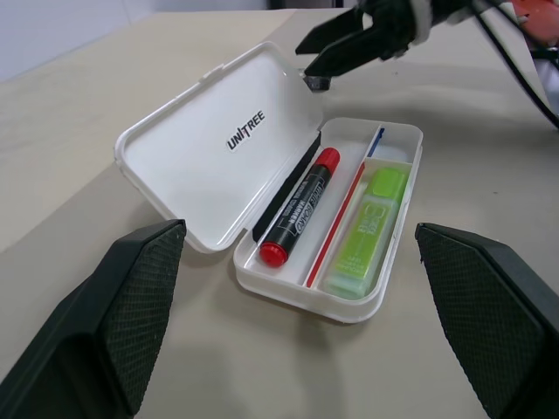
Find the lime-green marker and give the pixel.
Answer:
(369, 230)

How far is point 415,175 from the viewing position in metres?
0.26

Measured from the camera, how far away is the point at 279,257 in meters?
0.21

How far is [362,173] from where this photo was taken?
26.6 cm

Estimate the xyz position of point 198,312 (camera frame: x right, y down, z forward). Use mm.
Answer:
(-47, 60, 202)

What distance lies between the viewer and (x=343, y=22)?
0.30 m

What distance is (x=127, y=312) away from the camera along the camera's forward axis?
0.07 m

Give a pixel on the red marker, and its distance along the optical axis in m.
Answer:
(300, 207), 0.236 m

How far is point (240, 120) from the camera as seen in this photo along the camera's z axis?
238mm

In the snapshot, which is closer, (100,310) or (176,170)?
(100,310)

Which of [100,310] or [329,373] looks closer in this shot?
[100,310]

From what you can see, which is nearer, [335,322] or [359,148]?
[335,322]

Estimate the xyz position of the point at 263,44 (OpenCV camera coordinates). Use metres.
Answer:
(-0.012, -0.128, 0.263)

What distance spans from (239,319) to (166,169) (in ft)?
0.31

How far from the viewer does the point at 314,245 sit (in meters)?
0.23

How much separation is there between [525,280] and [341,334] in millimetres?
130

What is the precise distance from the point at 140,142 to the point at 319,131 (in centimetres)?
16.4

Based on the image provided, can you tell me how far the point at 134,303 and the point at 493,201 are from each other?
245 millimetres

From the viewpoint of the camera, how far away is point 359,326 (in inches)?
7.24
